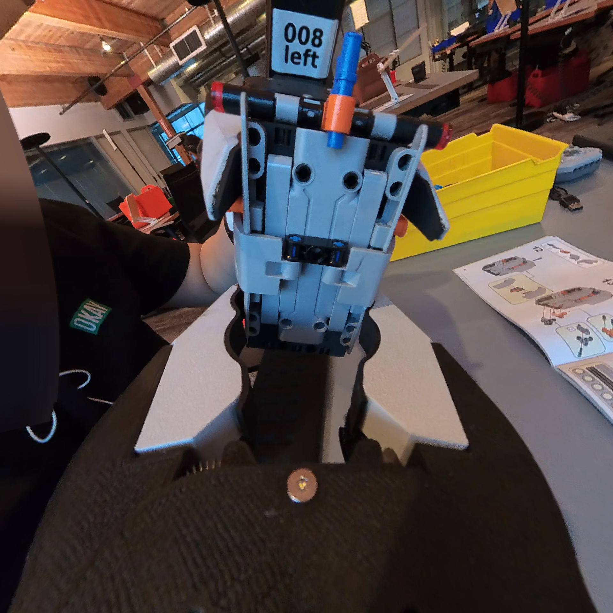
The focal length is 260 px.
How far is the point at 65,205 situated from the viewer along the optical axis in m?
0.333

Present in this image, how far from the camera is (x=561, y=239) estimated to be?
13.29 inches

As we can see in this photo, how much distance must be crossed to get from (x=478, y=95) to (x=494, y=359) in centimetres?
571.8

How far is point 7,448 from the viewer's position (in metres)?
0.203

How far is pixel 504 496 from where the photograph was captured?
0.170 ft

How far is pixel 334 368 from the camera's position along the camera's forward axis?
1.071ft

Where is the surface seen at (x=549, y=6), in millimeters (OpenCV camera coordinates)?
(2321, -2857, 2452)

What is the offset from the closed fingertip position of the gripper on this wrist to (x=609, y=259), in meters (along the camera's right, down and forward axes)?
(0.341, -0.040, 0.136)

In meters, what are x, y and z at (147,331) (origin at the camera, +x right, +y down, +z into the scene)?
(-0.218, 0.034, 0.352)

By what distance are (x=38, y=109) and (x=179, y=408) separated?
7.378m

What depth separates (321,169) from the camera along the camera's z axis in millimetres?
84

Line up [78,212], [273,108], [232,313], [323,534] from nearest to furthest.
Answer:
1. [323,534]
2. [273,108]
3. [232,313]
4. [78,212]

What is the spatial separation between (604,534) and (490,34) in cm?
498.2

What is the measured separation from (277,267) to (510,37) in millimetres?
4589

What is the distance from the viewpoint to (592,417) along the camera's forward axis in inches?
7.66

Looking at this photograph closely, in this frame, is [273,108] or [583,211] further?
[583,211]

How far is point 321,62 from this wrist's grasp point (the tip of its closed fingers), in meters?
0.150

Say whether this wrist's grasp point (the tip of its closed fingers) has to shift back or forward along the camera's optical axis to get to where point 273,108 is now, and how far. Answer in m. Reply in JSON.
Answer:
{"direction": "back", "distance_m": 0.072}

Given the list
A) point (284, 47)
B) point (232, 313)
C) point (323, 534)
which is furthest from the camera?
point (284, 47)

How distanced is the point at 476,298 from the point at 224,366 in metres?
0.339

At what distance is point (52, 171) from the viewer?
3854mm

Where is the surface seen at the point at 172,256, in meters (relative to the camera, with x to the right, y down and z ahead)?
(-0.203, -0.076, 0.389)

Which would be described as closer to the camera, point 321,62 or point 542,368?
point 321,62

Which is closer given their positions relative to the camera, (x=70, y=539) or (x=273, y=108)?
(x=70, y=539)

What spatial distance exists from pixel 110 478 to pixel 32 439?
257 mm

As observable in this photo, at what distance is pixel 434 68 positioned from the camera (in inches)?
195.94

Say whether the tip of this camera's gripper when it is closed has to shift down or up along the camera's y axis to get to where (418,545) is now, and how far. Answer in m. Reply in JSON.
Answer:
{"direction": "down", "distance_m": 0.053}
